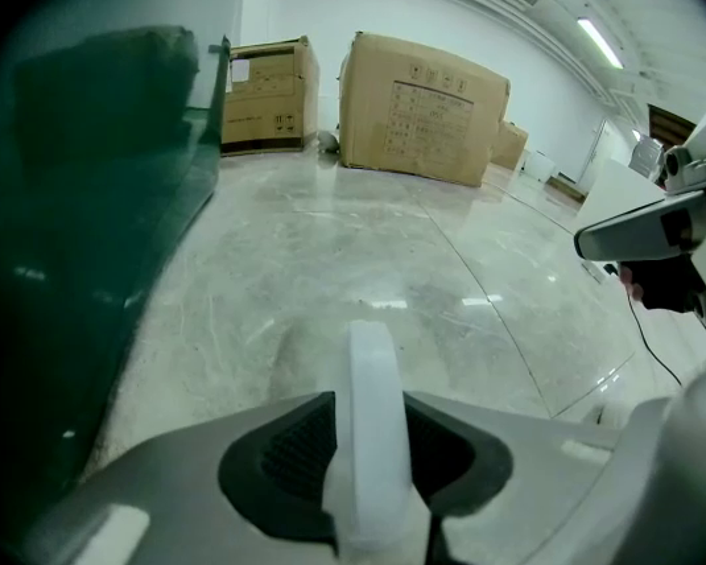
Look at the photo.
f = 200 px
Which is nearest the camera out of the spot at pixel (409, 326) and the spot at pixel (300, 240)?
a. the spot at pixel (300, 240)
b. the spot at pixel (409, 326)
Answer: b.
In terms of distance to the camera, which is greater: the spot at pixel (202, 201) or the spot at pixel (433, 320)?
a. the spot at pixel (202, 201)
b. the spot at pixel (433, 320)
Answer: a.
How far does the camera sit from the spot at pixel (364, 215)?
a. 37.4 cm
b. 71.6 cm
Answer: a.
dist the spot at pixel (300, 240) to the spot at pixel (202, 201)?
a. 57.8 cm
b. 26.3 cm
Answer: b.
